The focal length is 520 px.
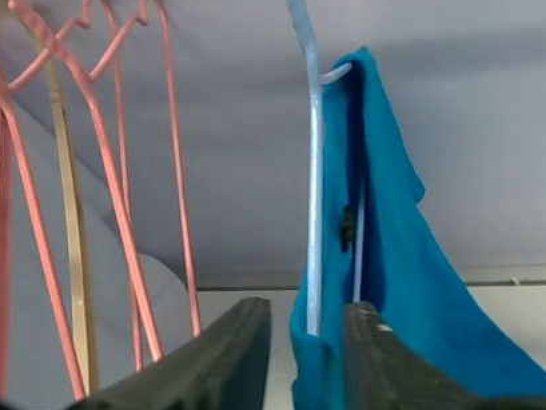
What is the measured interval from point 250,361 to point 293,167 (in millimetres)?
428

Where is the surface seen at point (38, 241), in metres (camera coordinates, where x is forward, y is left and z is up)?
(0.423, 0.182, -0.029)

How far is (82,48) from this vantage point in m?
0.454

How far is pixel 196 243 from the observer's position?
656mm

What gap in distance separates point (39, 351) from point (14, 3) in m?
0.247

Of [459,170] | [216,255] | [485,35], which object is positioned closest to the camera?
[485,35]

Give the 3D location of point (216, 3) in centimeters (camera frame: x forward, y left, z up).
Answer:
(41.0, 4.1, 15.0)

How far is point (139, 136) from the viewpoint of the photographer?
1.733 feet

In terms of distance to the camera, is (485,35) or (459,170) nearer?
(485,35)

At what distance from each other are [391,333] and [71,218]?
10.10 inches

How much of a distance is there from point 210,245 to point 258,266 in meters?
0.069

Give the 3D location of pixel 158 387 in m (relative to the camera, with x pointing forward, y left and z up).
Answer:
(0.082, 0.018, -0.029)

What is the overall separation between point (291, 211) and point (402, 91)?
19.6 cm

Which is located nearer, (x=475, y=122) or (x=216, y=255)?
(x=475, y=122)

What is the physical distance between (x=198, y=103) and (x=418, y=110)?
196 mm

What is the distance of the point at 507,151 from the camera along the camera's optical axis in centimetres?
47.2

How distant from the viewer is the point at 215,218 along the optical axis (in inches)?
24.06

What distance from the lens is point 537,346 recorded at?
20.38 inches

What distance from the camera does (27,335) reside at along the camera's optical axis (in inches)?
15.63

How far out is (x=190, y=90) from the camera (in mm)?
476

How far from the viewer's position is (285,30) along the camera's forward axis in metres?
0.418

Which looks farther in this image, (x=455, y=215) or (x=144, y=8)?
(x=455, y=215)

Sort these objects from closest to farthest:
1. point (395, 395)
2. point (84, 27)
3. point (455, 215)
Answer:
point (395, 395)
point (84, 27)
point (455, 215)
